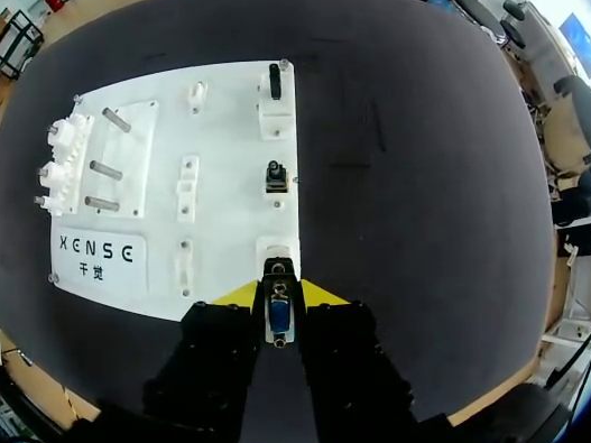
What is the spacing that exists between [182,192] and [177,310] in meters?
0.104

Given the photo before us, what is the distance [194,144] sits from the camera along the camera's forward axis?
0.628 feet

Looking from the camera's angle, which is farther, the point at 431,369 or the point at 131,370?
the point at 431,369

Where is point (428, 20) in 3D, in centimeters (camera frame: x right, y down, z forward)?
(22.4, -31.8, 23.3)

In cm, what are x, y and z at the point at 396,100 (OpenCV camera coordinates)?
(11.1, -12.8, 21.6)

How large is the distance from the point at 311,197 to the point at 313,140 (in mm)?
53

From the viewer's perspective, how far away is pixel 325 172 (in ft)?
0.673

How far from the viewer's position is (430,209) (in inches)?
8.24

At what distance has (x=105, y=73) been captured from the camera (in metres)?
0.196

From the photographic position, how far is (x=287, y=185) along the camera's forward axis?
0.581 ft

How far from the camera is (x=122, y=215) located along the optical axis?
177 mm

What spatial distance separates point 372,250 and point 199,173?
166 mm

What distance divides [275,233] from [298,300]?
0.315ft

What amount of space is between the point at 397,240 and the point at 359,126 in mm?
114

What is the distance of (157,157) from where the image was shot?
0.188 meters

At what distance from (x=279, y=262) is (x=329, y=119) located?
15.2 cm

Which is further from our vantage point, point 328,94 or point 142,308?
point 328,94

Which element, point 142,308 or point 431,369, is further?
point 431,369

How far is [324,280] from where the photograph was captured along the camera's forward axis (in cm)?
19.9

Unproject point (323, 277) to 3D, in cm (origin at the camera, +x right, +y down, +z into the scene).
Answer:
(2.4, 4.8, 19.9)

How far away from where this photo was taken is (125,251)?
179 millimetres
